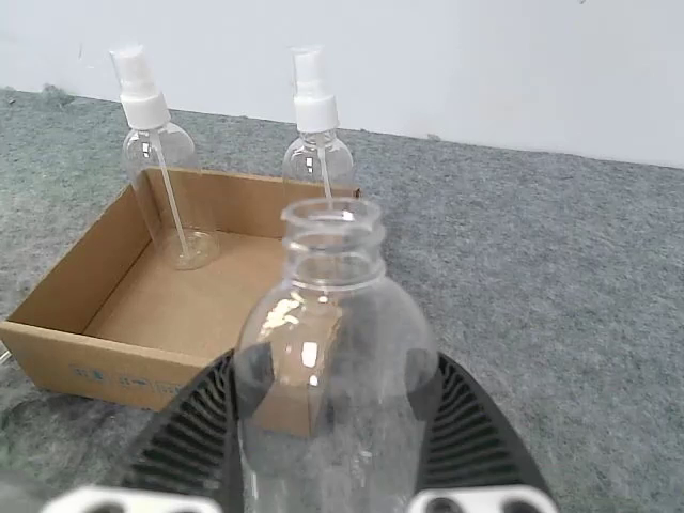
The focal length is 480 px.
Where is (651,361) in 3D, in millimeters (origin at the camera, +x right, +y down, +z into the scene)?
(178, 62, 287)

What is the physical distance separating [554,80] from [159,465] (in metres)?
0.44

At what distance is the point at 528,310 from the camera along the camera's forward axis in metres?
0.32

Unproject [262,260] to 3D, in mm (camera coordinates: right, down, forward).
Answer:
(-64, 2, 345)

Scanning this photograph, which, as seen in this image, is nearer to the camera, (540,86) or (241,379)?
(241,379)

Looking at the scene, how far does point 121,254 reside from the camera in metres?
0.33

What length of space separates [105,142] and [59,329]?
0.815 ft

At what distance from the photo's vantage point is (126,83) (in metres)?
0.26

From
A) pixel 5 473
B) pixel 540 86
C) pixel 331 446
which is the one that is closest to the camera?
pixel 331 446

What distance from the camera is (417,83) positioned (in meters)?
0.45

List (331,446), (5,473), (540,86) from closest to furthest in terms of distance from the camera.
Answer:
1. (331,446)
2. (5,473)
3. (540,86)

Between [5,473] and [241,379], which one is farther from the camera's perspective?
[5,473]

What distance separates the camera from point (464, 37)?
1.366 feet

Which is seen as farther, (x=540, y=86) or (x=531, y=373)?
(x=540, y=86)

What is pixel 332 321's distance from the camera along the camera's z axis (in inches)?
3.97

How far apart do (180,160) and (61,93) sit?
0.34 metres

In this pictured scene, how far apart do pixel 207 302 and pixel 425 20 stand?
0.975ft

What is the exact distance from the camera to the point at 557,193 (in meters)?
0.41

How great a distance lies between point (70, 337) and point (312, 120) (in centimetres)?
16.0

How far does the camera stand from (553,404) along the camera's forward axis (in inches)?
10.46

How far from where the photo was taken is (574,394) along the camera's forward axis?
0.27 m

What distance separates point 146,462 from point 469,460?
57 mm

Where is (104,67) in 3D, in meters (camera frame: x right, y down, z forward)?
(-0.259, -0.198, 0.505)
